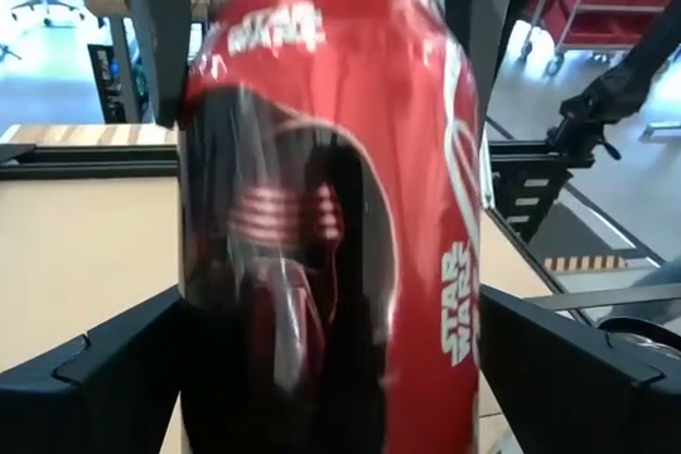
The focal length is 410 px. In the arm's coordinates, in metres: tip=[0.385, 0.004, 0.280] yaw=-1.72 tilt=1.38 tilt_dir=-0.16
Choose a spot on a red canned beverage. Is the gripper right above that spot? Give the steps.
Red canned beverage: pixel (331, 189)
Where the gripper would land: (331, 302)
Offset right in the picture ≈ -0.006 m
Offset up in the picture ≈ -0.020 m (measured in the arm's xy plane; from this camera angle, the point appears above the landing spot)
Picture right, in the arm's axes = (cos(yaw), sin(yaw)) = (cos(-1.72), sin(-1.72)) = (-0.149, -0.989)
Picture up, in the arm's axes = (-sin(yaw), cos(yaw)) = (0.989, -0.149)
Move = offset right × picture right + offset up × picture up = -0.006 × (-0.149, -0.989) + (-0.020) × (0.989, -0.149) = (-0.019, 0.009) m
New position = tip + move = (0.385, 0.004) + (-0.019, 0.009) = (0.366, 0.013) m
Length of the move = √((-0.019)² + 0.009²) = 0.021 m
Lined up (within 0.02 m)? 0.021 ≥ 0.02, so no
